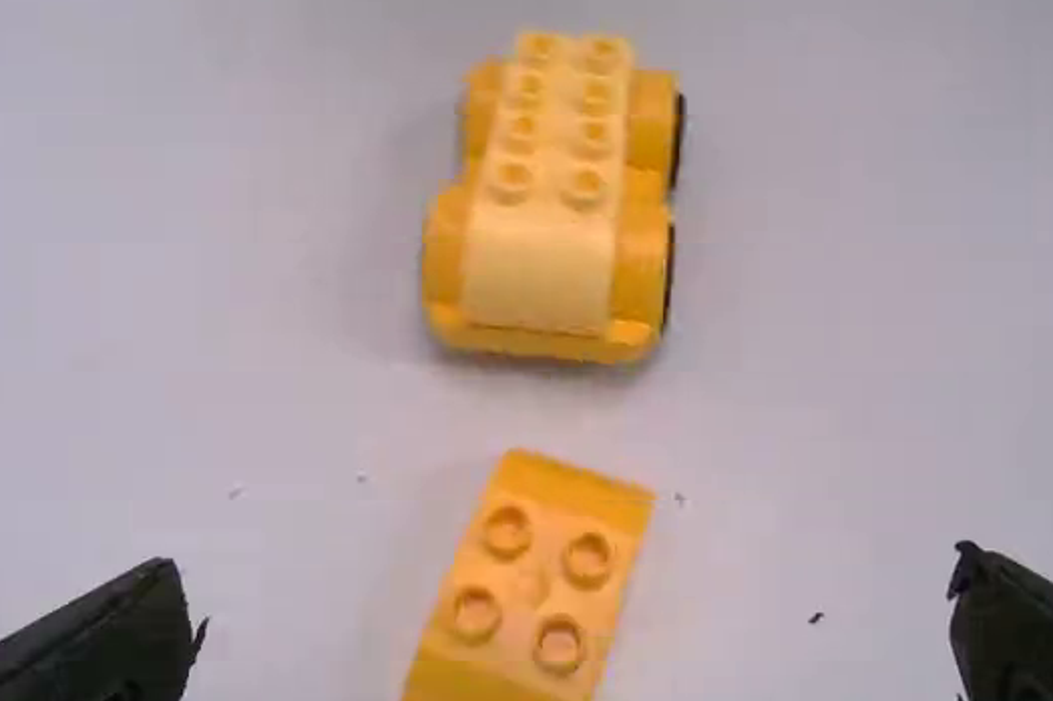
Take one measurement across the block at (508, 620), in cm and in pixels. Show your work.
Actual size ≈ 3.2 cm
Edge pixels: (438, 600), (607, 650)
Size in the image = sqrt((607 - 438)^2 + (650 - 600)^2) = 176 px
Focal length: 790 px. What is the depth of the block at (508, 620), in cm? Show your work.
Distance from the camera = focal length * actual size / size in the image = 790 * 3.2 / 176 = 14.4 cm
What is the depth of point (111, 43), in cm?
26.8
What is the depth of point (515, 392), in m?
0.191
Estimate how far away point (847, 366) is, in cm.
19.5
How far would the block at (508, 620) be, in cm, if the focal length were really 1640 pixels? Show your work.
Distance from the camera = focal length * actual size / size in the image = 1640 * 3.2 / 176 = 29.8 cm
